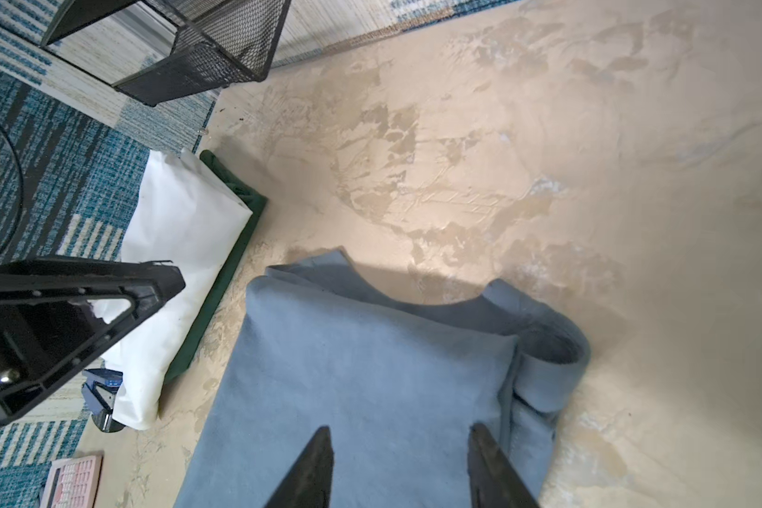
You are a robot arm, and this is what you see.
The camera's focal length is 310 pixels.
<question>Looking at the image, is the cloth located at (365, 364) situated on the gripper's left or right?</question>
<answer>left</answer>
<question>Along the direction of approach, how far does the cloth located at (365, 364) lie ahead of the tips?</question>
<answer>approx. 8.2 centimeters</answer>
